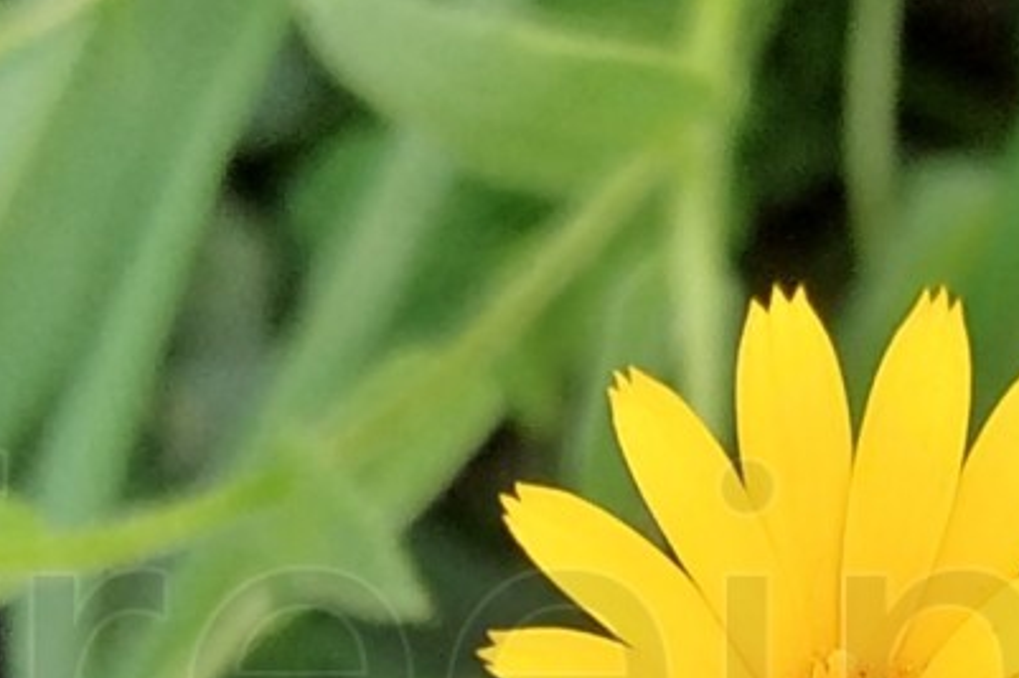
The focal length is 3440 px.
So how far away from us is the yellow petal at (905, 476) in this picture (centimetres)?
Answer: 10.7
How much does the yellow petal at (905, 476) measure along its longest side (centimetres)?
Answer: 1.2
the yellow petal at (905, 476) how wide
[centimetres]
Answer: 0.3
